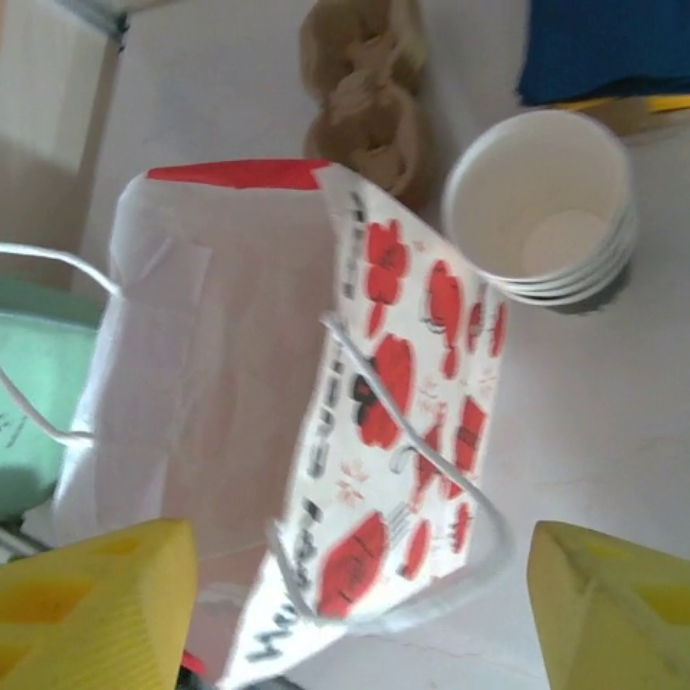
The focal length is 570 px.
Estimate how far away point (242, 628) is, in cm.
20.4
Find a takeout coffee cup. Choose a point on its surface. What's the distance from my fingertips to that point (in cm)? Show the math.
Where the fingertips would meet: at (363, 547), depth ≈ 9.4 cm
Takeout coffee cup: at (538, 201), depth ≈ 35.2 cm
Ahead = object depth - fingertip depth = 35.2 - 9.4 = 25.8 cm
Right of the fingertips ≈ 11.3 cm
Down from the fingertips ≈ -12.3 cm
Straight-line distance = sqrt(ahead^2 + right^2 + down^2) = sqrt(25.8^2 + 11.3^2 + (-12.3)^2) = 30.7 cm
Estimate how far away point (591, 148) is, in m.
0.27
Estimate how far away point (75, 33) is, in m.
0.78
